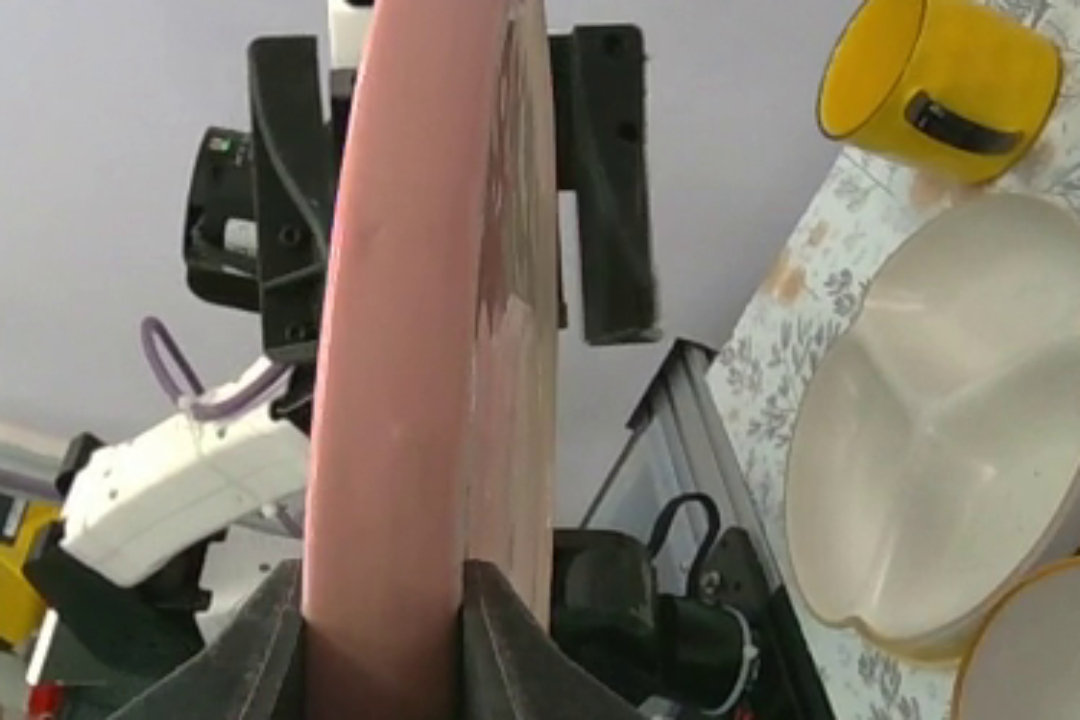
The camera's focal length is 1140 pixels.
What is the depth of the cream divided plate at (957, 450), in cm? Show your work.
Real span ≈ 19.7 cm
Edges: (865, 632), (1072, 217)
Span in the image = √((1072 − 865)² + (632 − 217)²) = 464 px
Distance = focal length × real span / span in the image = 1140 × 19.7 / 464 = 48.4 cm
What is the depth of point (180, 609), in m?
0.642
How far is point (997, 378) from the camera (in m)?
0.478
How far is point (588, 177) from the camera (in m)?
0.324
